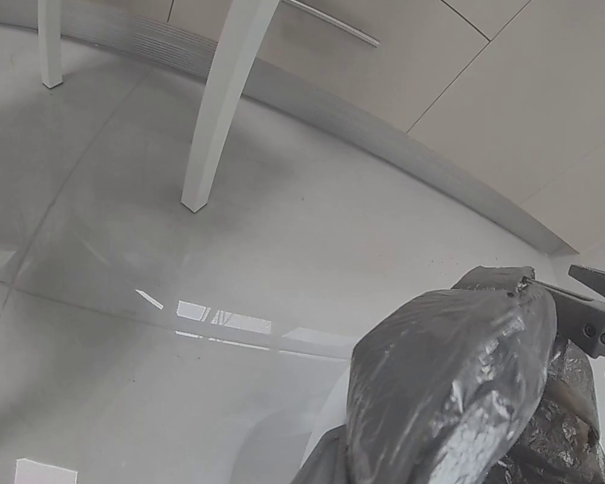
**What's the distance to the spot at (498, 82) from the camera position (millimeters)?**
Approximately 447 millimeters.

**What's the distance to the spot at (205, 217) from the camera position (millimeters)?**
Approximately 414 millimeters.

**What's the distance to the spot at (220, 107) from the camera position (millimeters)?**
Approximately 288 millimeters.

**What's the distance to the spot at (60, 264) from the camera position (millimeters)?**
Approximately 301 millimeters.

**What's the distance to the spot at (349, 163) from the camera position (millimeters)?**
Approximately 626 millimeters.

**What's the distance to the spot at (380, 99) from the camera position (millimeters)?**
Approximately 515 millimeters.

